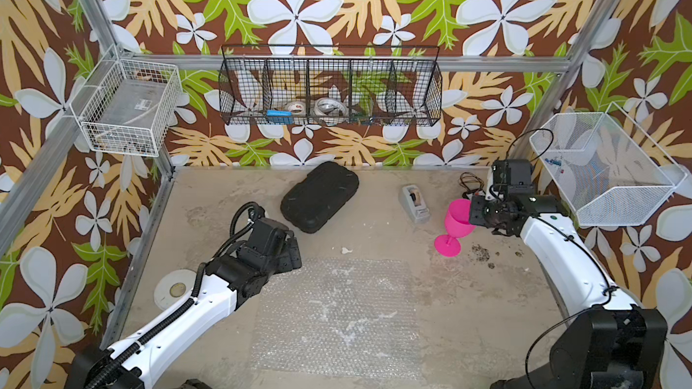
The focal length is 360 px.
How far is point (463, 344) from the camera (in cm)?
86.4
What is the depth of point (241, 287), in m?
0.566
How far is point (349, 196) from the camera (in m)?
1.129
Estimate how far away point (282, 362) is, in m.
0.835
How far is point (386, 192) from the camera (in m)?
1.162
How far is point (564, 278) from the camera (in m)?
0.507
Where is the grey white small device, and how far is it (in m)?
(417, 207), 1.084 m
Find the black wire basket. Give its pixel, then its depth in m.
(341, 85), 0.996 m
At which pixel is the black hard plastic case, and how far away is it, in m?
(309, 205), 1.063 m
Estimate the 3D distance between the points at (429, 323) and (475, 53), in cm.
71.4
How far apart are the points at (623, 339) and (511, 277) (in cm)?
51.6
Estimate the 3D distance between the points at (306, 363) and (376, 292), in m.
0.253
